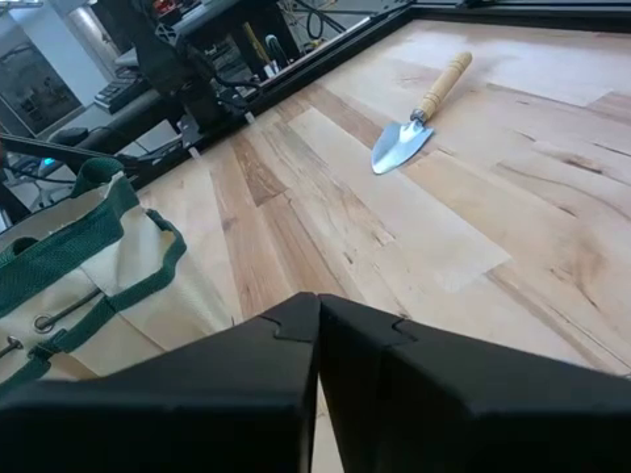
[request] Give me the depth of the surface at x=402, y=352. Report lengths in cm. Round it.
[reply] 6
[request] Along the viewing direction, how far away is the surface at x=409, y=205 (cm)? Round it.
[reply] 35
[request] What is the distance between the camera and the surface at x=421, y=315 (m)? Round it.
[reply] 0.26
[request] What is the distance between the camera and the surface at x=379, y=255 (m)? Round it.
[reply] 0.32
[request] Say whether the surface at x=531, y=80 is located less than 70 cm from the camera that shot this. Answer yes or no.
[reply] Yes.
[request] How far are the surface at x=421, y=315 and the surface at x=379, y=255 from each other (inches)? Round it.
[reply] 3
